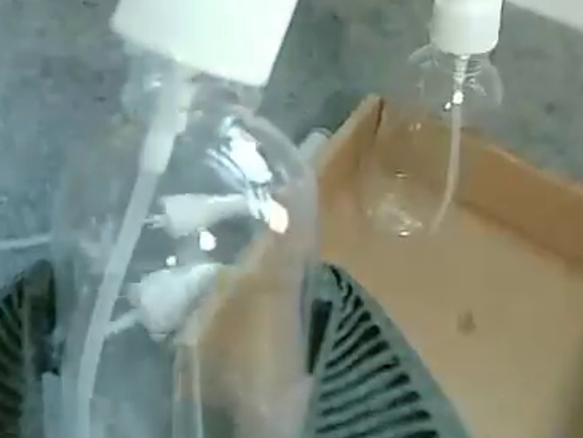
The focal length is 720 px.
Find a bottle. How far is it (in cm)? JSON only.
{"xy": [449, 87], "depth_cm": 26.8}
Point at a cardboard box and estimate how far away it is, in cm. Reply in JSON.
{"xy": [548, 309], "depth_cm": 30.6}
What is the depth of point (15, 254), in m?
0.326
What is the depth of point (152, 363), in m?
0.124
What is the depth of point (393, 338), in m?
0.103
